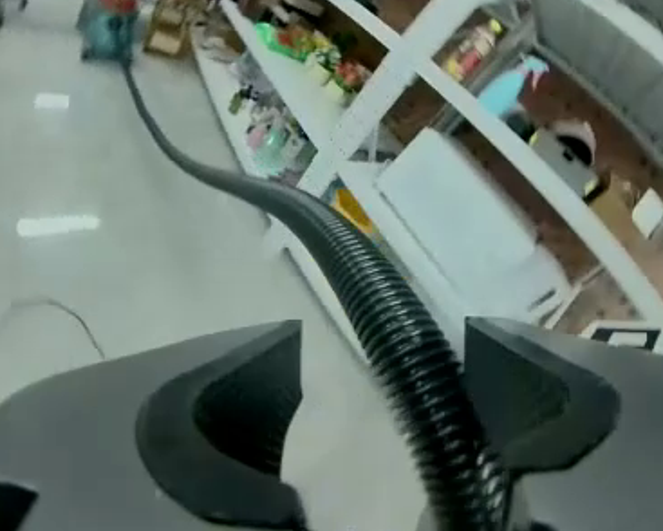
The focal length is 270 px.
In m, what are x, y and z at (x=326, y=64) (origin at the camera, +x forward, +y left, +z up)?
(1.091, 0.065, 0.950)

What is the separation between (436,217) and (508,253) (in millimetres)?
224

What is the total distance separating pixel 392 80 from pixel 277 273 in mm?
912

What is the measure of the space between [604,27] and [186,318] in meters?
1.568

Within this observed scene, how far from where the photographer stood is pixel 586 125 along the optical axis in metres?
0.436

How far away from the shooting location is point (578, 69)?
2.051 ft

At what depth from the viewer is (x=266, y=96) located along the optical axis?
1.393 m

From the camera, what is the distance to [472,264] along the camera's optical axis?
2.314 ft

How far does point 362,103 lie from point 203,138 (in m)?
1.093

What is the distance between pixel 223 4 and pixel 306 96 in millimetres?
1114

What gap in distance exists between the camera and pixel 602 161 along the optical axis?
75.0cm

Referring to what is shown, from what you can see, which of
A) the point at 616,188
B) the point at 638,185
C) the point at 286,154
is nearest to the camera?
the point at 616,188

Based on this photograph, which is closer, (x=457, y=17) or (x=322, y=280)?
(x=457, y=17)

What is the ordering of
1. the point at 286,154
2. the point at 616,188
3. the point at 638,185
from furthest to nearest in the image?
the point at 286,154
the point at 638,185
the point at 616,188

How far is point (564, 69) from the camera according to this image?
26.64 inches

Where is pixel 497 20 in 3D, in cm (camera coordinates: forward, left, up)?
(78.5, -75.1, 112.3)

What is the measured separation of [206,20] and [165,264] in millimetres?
1902

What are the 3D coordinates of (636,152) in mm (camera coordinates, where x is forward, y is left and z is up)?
(631, -1247, 382)

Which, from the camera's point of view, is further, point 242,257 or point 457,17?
point 242,257

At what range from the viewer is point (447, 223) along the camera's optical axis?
71.6cm

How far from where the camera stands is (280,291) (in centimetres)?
120.9

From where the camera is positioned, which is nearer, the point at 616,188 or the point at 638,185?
the point at 616,188

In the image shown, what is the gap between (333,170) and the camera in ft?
3.001
